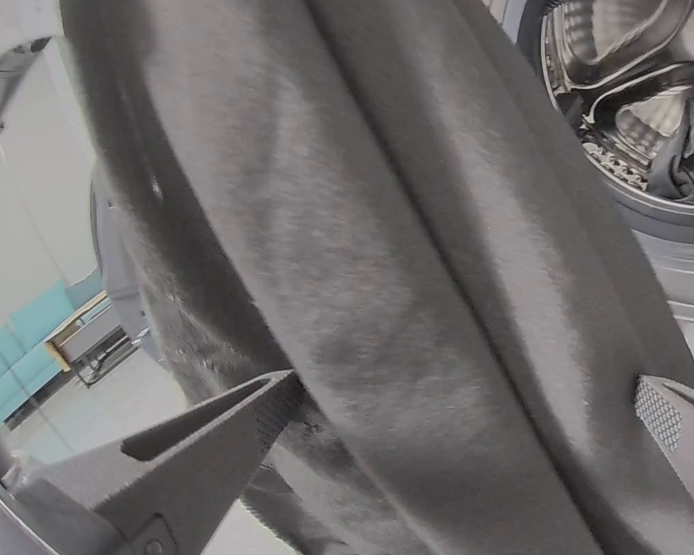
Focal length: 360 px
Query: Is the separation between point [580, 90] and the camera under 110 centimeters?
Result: yep
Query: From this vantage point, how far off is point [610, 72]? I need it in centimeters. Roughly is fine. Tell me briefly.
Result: Close to 38 centimeters.
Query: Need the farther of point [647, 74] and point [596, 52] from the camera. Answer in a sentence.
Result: Point [596, 52] is deeper.
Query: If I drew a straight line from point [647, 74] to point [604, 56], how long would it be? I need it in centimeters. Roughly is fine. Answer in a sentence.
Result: It's about 8 centimeters.
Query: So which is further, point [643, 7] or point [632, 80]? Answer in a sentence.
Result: Point [632, 80] is further.
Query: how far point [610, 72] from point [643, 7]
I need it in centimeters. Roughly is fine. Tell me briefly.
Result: Around 12 centimeters.
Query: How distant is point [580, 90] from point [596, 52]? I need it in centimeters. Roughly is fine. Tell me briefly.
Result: About 7 centimeters apart.
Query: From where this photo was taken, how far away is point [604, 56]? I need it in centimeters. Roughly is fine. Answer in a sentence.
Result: Its depth is about 37 centimeters.
